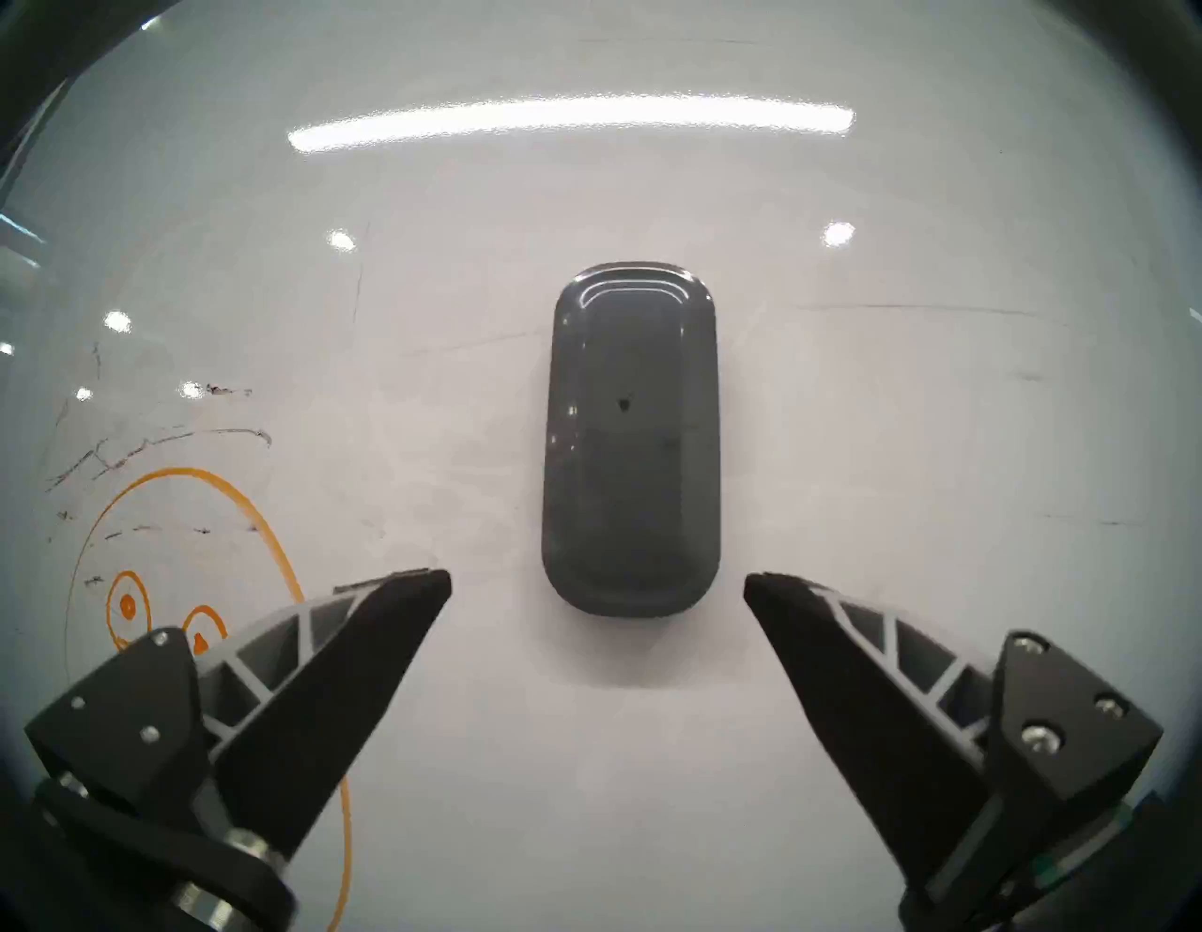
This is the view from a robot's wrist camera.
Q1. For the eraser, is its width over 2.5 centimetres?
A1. yes

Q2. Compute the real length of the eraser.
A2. roughly 12.5 centimetres

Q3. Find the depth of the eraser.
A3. roughly 15.0 centimetres

